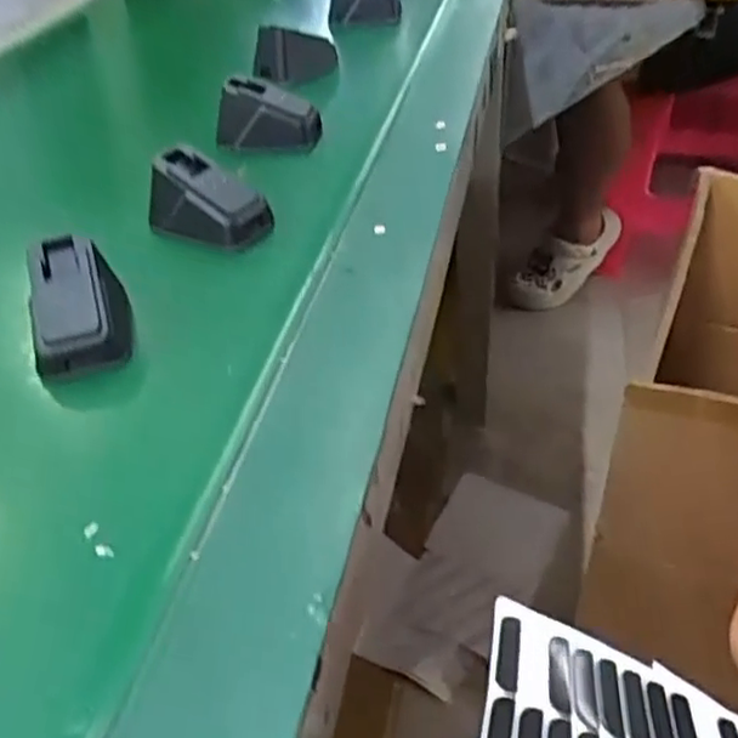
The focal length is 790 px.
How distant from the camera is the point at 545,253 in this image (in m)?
1.677

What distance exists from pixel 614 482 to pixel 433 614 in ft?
1.610

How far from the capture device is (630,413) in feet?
1.909

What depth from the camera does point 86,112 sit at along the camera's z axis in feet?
3.167

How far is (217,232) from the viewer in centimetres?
43.6

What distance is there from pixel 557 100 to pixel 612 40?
0.081m

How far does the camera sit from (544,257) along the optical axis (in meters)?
1.678

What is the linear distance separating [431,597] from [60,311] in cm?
81.4

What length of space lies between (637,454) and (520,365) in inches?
30.80

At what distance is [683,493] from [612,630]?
6.46 inches

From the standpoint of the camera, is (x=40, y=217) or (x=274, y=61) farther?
(x=40, y=217)

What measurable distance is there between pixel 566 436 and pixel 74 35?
3.056ft

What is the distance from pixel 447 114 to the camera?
75.2cm

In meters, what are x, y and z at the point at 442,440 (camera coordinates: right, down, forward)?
(0.118, 0.114, 1.257)

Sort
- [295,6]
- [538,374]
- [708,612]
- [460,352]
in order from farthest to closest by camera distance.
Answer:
1. [295,6]
2. [538,374]
3. [460,352]
4. [708,612]

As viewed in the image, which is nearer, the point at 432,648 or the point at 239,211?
the point at 239,211

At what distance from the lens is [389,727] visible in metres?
0.941

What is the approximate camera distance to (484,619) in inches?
40.80

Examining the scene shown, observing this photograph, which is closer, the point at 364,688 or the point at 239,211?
the point at 239,211

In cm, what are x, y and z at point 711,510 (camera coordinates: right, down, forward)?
(26.3, 10.9, 60.3)

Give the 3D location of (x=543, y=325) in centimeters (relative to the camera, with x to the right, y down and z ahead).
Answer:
(32.5, -8.1, 146.7)

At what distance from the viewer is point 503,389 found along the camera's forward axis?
137.3 cm

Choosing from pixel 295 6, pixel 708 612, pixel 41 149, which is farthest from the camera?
pixel 295 6
